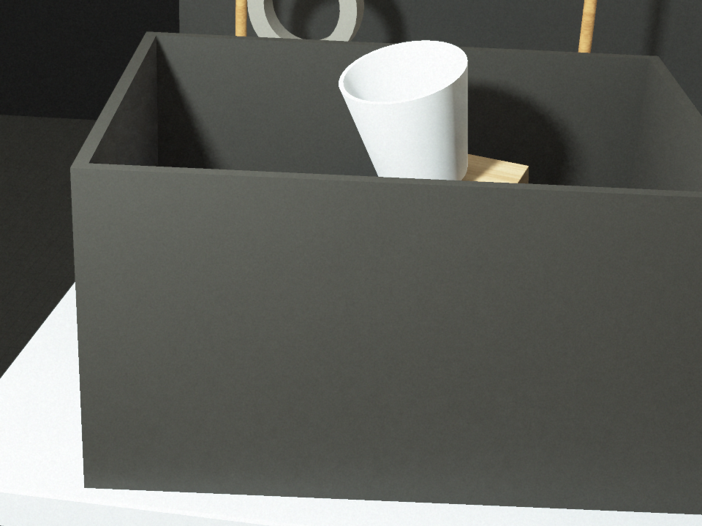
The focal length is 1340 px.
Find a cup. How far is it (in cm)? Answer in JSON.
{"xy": [415, 123], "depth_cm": 89.2}
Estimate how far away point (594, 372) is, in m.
0.823
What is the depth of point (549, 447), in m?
0.846
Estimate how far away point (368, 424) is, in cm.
84.0
